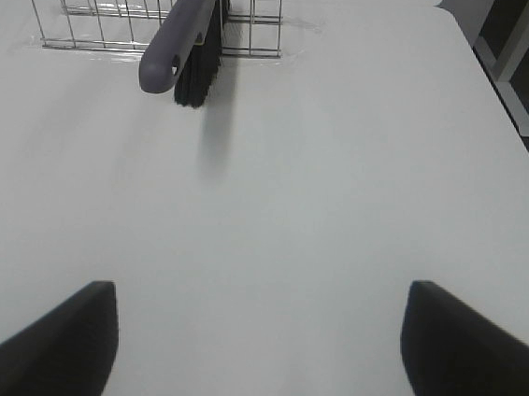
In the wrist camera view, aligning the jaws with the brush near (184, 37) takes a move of 0.057 m to the left and 0.054 m up.
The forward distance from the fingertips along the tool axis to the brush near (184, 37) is 0.307 m.
